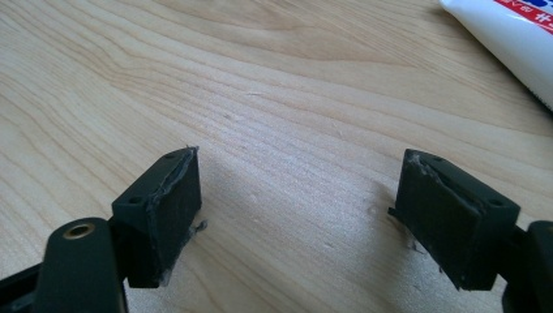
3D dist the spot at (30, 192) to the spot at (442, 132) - 16 centimeters
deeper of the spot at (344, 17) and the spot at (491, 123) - The spot at (344, 17)
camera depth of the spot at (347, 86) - 13 centimeters
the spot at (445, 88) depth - 13 centimeters
